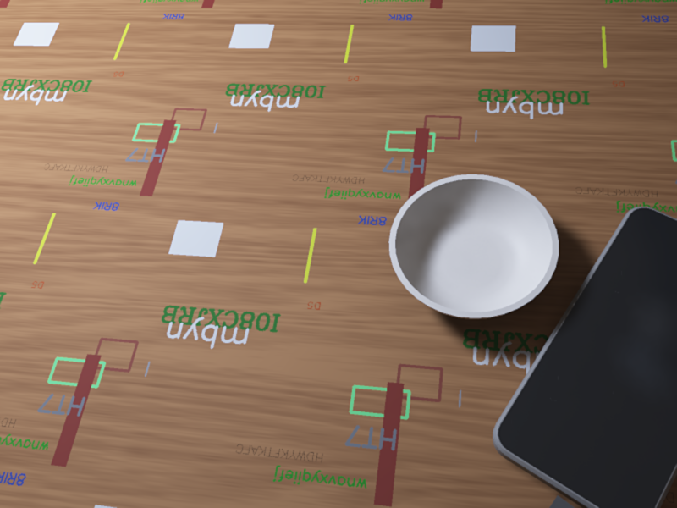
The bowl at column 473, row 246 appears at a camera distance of 37.5 cm.
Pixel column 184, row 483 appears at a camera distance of 33.6 cm.
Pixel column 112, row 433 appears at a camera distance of 35.2 cm.
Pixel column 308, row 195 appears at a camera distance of 40.9 cm.
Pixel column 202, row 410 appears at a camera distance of 35.3 cm.
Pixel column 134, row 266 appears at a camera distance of 40.0 cm.
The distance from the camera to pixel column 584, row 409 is 32.2 cm.
